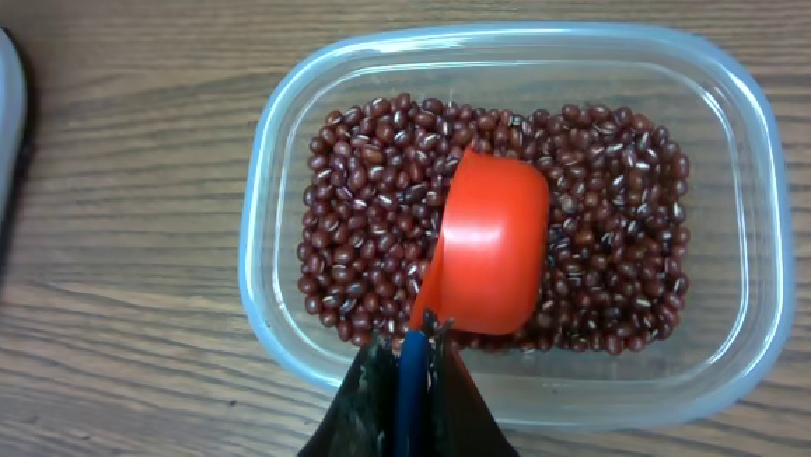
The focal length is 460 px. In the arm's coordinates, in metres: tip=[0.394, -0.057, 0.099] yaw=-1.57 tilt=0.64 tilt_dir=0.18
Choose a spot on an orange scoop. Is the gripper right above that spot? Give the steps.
Orange scoop: pixel (481, 279)
Going straight down, the gripper lands at: (457, 330)
Offset right in the image ≈ 0.012 m
Offset up in the image ≈ 0.020 m
Image right, in the arm's axes = (cos(yaw), sin(yaw)) = (cos(-1.57), sin(-1.57)) = (0.001, -1.000)
Image up, in the arm's axes = (-sin(yaw), cos(yaw)) = (1.000, 0.001)
Move = offset right * image right + offset up * image up = 0.012 * (0.001, -1.000) + 0.020 * (1.000, 0.001) = (0.020, -0.012) m
Target = tip + move = (0.394, -0.057) + (0.020, -0.012) = (0.414, -0.069) m
Distance to move = sqrt(0.020^2 + (-0.012)^2) = 0.023 m
Lined up (within 0.02 m)? 0.023 >= 0.02, so no
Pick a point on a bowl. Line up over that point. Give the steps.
Bowl: pixel (521, 66)
Going straight down, the gripper lands at: (457, 330)
Offset right in the image ≈ 0.027 m
Offset up in the image ≈ 0.090 m
Image right, in the arm's axes = (cos(yaw), sin(yaw)) = (cos(-1.57), sin(-1.57)) = (0.001, -1.000)
Image up, in the arm's axes = (-sin(yaw), cos(yaw)) = (1.000, 0.001)
Move = offset right * image right + offset up * image up = 0.027 * (0.001, -1.000) + 0.090 * (1.000, 0.001) = (0.090, -0.027) m
Target = tip + move = (0.394, -0.057) + (0.090, -0.027) = (0.484, -0.084) m
Distance to move = sqrt(0.090^2 + (-0.027)^2) = 0.094 m
Lined up already (within 0.02 m)? 0.094 >= 0.02, so no
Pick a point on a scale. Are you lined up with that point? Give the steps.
Scale: pixel (2, 79)
Going straight down, the gripper lands at: (457, 330)
Offset right in the image ≈ -0.244 m
Offset up in the image ≈ 0.129 m
Image right, in the arm's axes = (cos(yaw), sin(yaw)) = (cos(-1.57), sin(-1.57)) = (0.001, -1.000)
Image up, in the arm's axes = (-sin(yaw), cos(yaw)) = (1.000, 0.001)
Move = offset right * image right + offset up * image up = -0.244 * (0.001, -1.000) + 0.129 * (1.000, 0.001) = (0.129, 0.244) m
Target = tip + move = (0.394, -0.057) + (0.129, 0.244) = (0.523, 0.187) m
Distance to move = sqrt(0.129^2 + 0.244^2) = 0.276 m
Lined up (within 0.02 m)? 0.276 >= 0.02, so no
